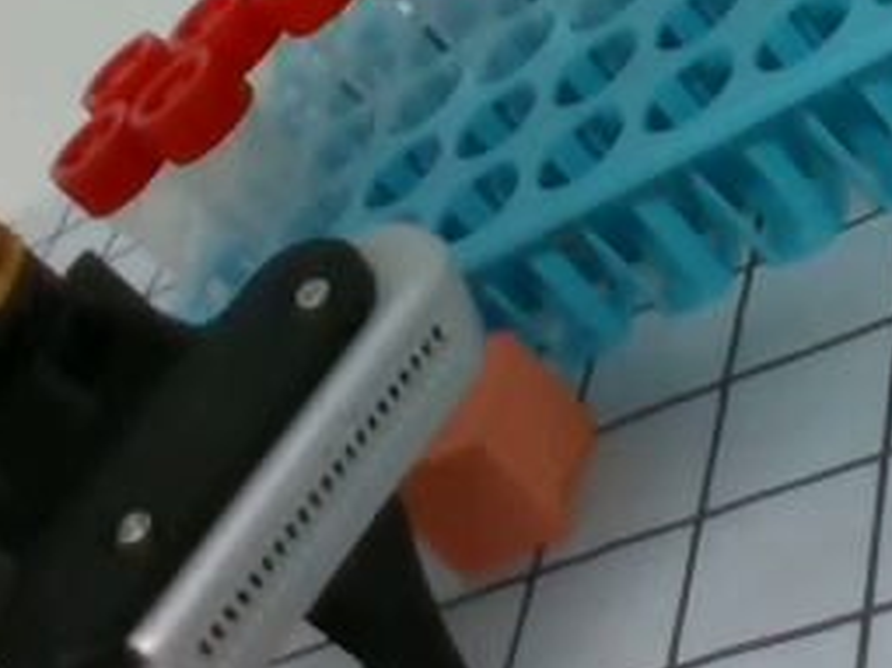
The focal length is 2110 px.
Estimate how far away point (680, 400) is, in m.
0.463
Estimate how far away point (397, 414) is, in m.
0.334
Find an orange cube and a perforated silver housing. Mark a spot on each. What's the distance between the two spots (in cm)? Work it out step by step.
Orange cube: pixel (498, 452), depth ≈ 44.3 cm
Perforated silver housing: pixel (288, 505), depth ≈ 31.4 cm
Gap across the image ≈ 2.7 cm
Depth gap = 44.3 - 31.4 = 12.9 cm
Total distance = √(gap across the image² + depth gap²) = √(2.7² + 12.9²) = 13.2 cm
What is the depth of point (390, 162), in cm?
52.6
